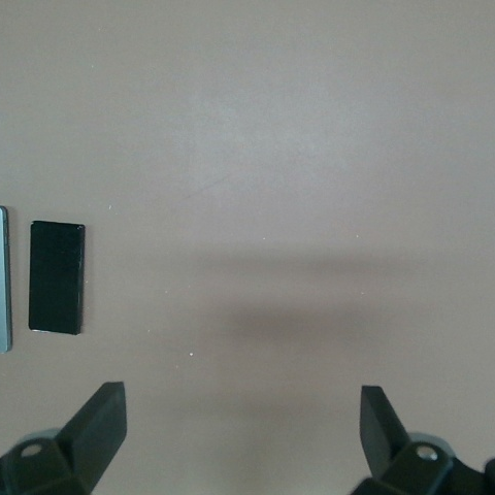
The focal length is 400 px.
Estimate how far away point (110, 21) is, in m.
0.51
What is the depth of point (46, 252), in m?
0.55
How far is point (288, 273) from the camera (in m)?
0.56
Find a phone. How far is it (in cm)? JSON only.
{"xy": [57, 242], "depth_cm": 54.4}
